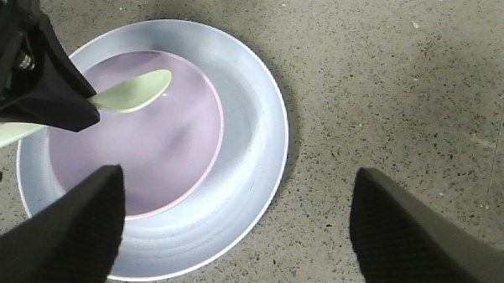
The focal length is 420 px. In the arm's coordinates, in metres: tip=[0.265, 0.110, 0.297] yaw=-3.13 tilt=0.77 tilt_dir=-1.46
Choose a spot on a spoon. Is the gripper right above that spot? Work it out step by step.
Spoon: pixel (136, 93)
Where the gripper would land: (261, 240)
Error right in the image ≈ -0.086 m
Error up in the image ≈ 0.093 m
Image right, in the arm's axes = (cos(yaw), sin(yaw)) = (cos(-3.13), sin(-3.13)) = (-1.000, -0.012)
Image up, in the arm's axes = (-sin(yaw), cos(yaw)) = (0.012, -1.000)
Move = error right * image right + error up * image up = -0.086 * (-1.000, -0.012) + 0.093 * (0.012, -1.000) = (0.087, -0.092) m
New position = tip + move = (0.265, 0.110) + (0.087, -0.092) = (0.352, 0.018) m
Distance to move = sqrt(0.087^2 + (-0.092)^2) = 0.127 m
Lined up (within 0.02 m)? 0.127 >= 0.02, so no
